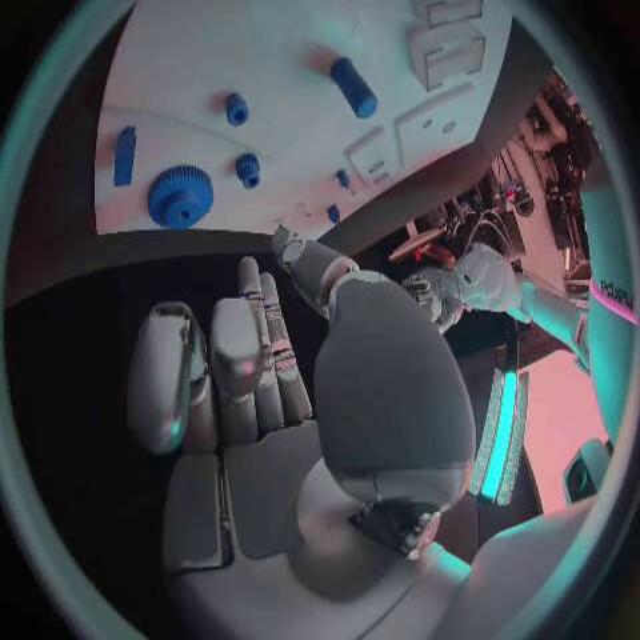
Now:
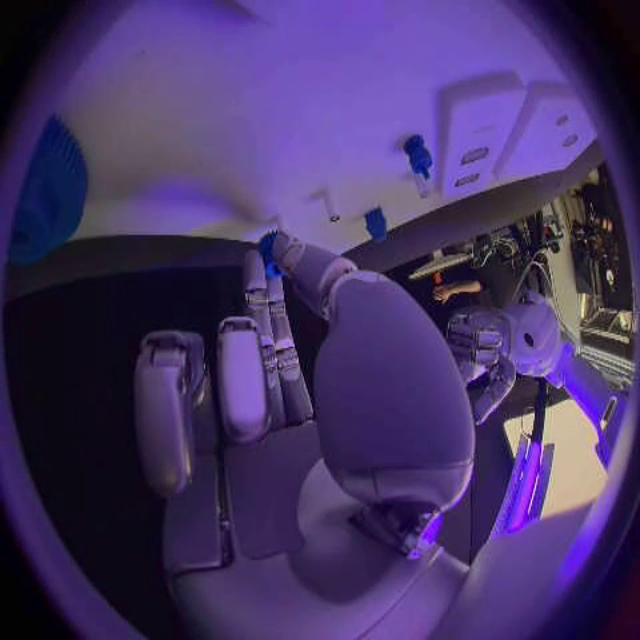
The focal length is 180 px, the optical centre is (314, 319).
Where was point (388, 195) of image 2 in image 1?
[336, 197]
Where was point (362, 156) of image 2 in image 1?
[316, 185]
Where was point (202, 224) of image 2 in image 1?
[243, 225]
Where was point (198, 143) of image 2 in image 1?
[252, 192]
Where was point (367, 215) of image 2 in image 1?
[328, 210]
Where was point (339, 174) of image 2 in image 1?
[307, 194]
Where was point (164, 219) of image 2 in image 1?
[227, 222]
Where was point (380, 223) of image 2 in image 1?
[337, 215]
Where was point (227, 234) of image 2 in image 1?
[253, 230]
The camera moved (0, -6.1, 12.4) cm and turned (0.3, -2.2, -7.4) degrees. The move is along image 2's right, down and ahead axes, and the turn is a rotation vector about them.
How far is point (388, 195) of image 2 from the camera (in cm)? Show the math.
Match in image 1: (336, 197)
Lens distortion: too large to triangulate
Depth by eye ≈ 13.7 cm
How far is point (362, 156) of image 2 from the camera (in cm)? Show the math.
Match in image 1: (316, 185)
Lens distortion: too large to triangulate
Depth by eye ≈ 8.8 cm
